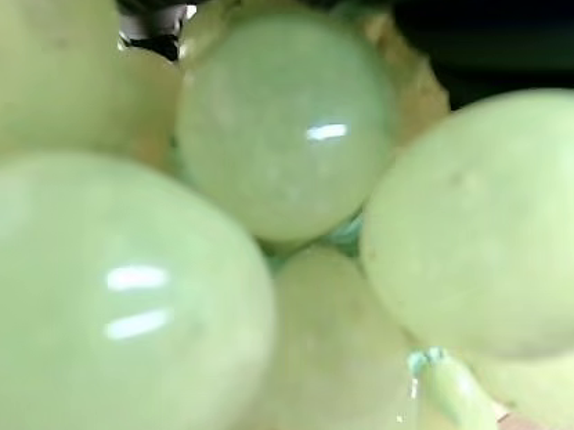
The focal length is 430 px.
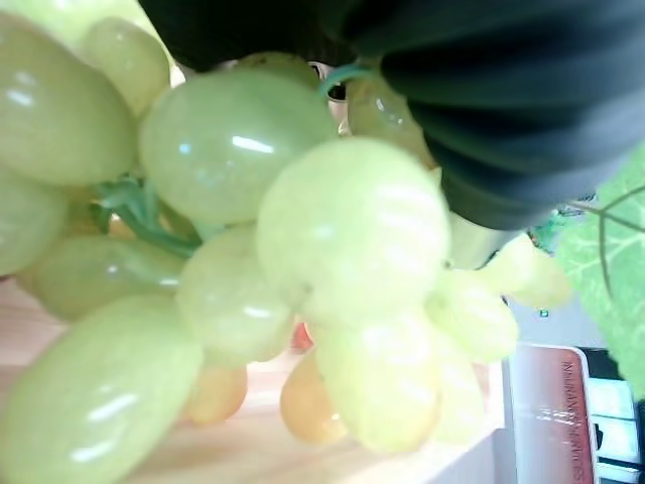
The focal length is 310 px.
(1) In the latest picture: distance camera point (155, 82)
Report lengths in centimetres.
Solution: 8.4 cm.
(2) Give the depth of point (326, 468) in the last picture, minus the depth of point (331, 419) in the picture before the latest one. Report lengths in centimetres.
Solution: 3.5 cm.
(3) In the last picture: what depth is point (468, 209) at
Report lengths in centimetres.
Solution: 7.4 cm.
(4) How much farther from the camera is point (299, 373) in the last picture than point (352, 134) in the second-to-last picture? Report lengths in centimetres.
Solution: 3.2 cm.
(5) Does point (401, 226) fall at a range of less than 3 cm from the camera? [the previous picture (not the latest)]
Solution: No.
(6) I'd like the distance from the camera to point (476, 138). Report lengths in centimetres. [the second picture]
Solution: 5.4 cm.
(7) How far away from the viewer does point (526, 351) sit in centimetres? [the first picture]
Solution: 5.4 cm.
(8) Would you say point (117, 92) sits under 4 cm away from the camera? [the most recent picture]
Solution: No.
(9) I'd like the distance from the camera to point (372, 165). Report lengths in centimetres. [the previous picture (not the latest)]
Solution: 6.4 cm.
